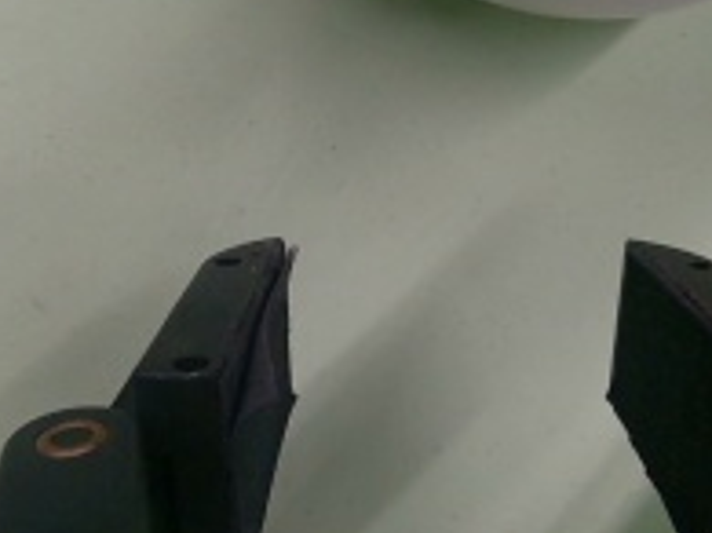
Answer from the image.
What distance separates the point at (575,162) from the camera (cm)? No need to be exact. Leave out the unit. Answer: 21
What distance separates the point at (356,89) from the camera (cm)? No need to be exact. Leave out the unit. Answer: 21
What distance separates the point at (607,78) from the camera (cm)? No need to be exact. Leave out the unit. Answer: 22
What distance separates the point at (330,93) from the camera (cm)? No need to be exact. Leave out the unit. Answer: 21
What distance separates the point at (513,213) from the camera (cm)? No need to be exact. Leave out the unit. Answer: 21
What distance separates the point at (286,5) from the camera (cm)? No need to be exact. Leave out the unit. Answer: 21
